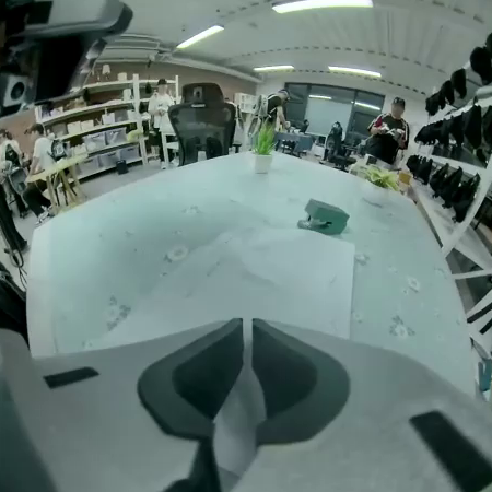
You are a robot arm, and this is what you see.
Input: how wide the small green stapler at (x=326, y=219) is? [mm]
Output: 37mm or so.
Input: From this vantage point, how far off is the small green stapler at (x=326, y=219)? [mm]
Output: It's 191mm away.
